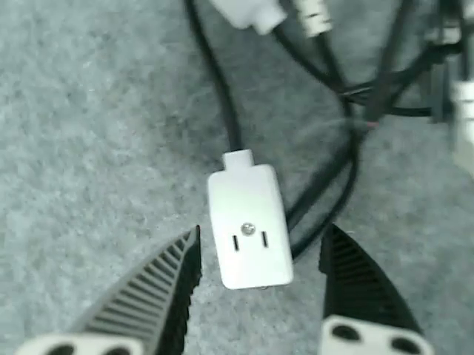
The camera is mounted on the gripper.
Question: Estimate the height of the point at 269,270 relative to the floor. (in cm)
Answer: Roughly 2.4 cm

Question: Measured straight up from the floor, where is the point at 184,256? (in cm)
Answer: Roughly 5.3 cm

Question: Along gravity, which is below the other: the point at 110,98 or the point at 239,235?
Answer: The point at 110,98

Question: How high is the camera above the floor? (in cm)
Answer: Roughly 15.2 cm

